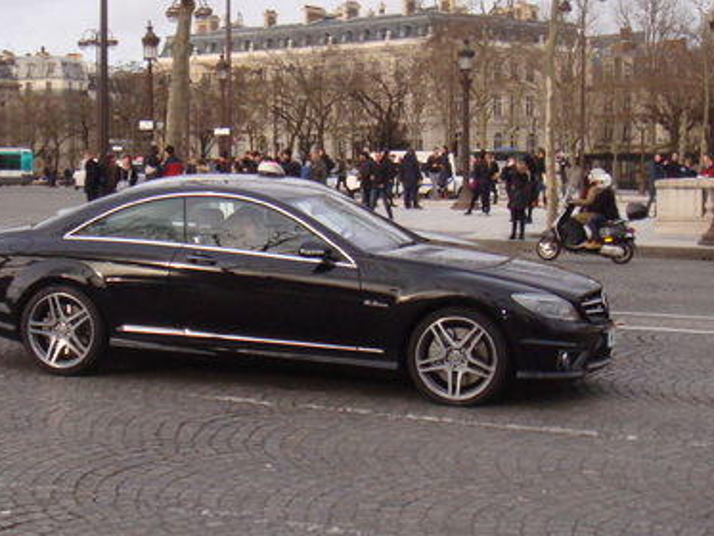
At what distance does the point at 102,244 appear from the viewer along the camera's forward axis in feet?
27.8

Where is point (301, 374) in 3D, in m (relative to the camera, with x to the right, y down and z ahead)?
(-0.39, 0.74, 8.68)

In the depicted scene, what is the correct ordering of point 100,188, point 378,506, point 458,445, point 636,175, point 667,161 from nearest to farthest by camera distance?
point 378,506 < point 458,445 < point 100,188 < point 667,161 < point 636,175

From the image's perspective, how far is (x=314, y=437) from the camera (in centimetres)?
685

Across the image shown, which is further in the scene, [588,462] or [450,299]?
[450,299]

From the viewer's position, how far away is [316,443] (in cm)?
672

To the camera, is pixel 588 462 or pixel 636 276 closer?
pixel 588 462

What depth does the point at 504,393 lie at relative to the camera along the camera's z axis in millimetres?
8085

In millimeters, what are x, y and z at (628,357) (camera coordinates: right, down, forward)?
(2090, 688, 9766)

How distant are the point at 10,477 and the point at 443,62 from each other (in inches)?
2765

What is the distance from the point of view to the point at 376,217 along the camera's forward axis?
30.3 ft

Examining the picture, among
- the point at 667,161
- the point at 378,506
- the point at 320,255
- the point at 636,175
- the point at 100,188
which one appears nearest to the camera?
the point at 378,506

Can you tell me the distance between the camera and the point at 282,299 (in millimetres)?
7993

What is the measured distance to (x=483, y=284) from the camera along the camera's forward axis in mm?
7661

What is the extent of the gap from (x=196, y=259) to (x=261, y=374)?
102 centimetres

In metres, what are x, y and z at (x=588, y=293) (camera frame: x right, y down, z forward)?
(1.46, 0.16, 8.01)

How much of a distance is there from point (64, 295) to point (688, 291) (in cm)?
923

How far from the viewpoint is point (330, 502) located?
18.3ft

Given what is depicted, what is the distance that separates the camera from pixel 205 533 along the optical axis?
5081 mm

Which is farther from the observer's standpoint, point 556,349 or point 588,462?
point 556,349

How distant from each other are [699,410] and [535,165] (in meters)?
24.0

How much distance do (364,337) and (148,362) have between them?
77.1 inches

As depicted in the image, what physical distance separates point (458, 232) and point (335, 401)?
58.7 ft
